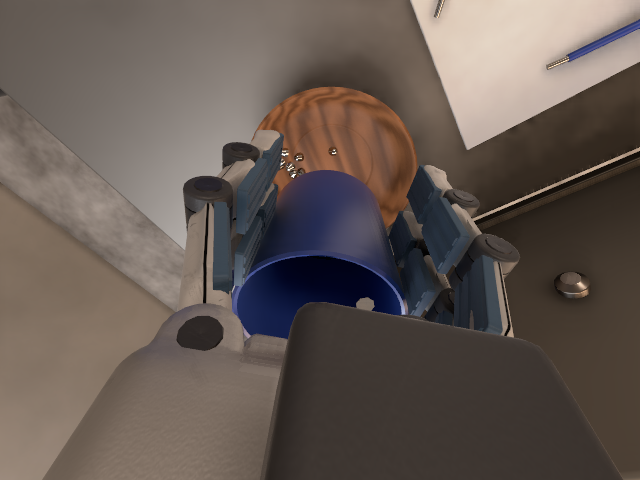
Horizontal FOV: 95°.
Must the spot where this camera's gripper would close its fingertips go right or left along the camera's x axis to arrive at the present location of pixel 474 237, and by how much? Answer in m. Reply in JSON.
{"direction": "right", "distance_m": 0.046}

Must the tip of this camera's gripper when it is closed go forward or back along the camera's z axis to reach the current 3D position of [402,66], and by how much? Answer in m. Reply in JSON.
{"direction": "forward", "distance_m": 0.171}

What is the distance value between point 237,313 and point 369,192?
111 millimetres

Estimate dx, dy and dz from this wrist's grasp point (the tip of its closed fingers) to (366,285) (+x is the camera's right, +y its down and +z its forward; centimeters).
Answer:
(2.1, 4.8, 5.3)

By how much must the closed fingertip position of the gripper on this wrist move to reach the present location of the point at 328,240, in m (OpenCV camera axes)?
(-0.007, 0.017, -0.020)

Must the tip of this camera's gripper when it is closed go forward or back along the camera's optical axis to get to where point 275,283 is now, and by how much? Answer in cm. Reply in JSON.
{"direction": "forward", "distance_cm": 5.0}

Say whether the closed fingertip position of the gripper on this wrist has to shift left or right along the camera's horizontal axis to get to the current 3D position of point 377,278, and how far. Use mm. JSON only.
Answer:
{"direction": "right", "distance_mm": 27}

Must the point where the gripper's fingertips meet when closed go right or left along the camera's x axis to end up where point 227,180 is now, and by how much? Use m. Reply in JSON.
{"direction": "left", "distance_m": 0.043}

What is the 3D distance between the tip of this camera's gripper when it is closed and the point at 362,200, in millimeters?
30

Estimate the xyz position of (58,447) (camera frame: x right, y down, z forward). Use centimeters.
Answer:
(-100.1, 79.5, 112.7)

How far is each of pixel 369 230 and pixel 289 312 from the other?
82mm

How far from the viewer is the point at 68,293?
136.4 centimetres

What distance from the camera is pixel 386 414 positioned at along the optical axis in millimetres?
25

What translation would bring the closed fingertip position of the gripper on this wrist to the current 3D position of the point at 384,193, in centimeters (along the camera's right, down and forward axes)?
(7.5, -4.4, 24.1)

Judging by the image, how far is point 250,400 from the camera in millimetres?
44

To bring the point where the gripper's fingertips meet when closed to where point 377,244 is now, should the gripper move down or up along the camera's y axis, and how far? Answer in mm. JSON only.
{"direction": "down", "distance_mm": 19}

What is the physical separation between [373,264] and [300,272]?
0.349 feet

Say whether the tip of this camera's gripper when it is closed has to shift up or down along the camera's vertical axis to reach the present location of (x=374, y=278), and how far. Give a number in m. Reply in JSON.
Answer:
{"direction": "down", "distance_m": 0.043}

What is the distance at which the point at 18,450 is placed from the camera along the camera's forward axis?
1.04m

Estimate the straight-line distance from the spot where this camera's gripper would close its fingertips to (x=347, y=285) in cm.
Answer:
8.3
